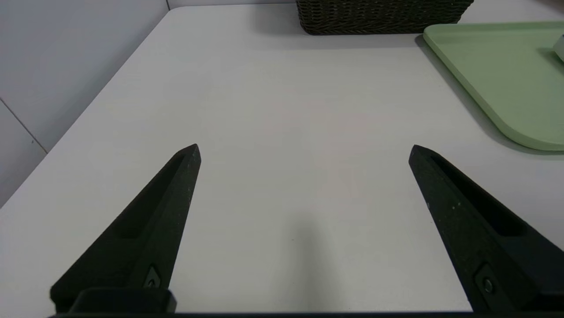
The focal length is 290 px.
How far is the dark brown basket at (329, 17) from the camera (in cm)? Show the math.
Actual size: about 23.7 cm
Edges: (299, 17), (460, 17)
Size in pixels = 460 - 299 = 161 px
Distance from the camera = focal length * actual size / size in pixels = 290 * 23.7 / 161 = 42.7 cm
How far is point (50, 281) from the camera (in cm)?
17.6
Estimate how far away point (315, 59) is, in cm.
37.9
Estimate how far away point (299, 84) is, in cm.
33.5
